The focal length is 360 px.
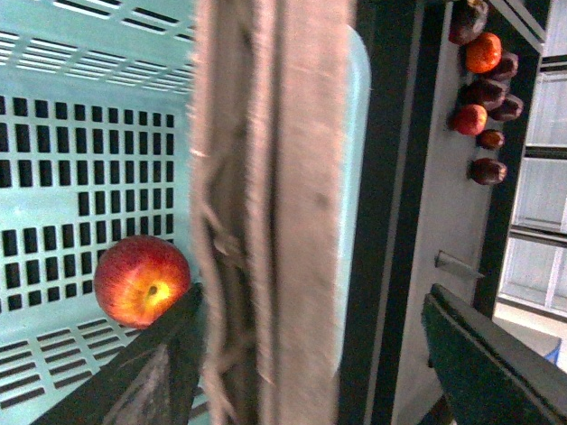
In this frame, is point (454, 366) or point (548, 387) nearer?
point (548, 387)

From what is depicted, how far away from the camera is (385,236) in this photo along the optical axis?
0.607 metres

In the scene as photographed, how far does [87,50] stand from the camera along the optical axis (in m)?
0.226

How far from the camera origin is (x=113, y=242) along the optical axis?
1.094ft

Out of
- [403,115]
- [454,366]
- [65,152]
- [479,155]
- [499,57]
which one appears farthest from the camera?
[479,155]

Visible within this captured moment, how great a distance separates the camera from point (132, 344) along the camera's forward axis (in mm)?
74

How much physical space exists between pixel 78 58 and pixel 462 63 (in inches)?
35.83

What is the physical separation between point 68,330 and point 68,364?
45 mm

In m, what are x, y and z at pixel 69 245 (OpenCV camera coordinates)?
(-0.183, 0.029, 0.307)

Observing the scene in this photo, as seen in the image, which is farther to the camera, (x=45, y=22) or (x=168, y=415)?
(x=45, y=22)

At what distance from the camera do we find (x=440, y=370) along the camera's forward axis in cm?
9.1

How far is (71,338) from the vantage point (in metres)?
0.298

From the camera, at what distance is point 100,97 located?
0.306 metres

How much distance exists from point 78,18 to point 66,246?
192 mm

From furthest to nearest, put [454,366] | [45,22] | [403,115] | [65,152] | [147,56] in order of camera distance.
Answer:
[403,115]
[65,152]
[147,56]
[45,22]
[454,366]

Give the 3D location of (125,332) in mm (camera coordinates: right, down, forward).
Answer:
(-140, 106, 315)

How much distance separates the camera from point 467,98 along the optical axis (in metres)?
0.916

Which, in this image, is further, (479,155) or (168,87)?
(479,155)

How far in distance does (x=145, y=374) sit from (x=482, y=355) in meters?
0.067

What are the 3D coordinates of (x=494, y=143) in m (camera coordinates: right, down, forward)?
(0.614, -0.202, 1.044)

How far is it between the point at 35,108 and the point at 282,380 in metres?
0.299

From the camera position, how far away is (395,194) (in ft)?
1.960

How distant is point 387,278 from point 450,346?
566 millimetres
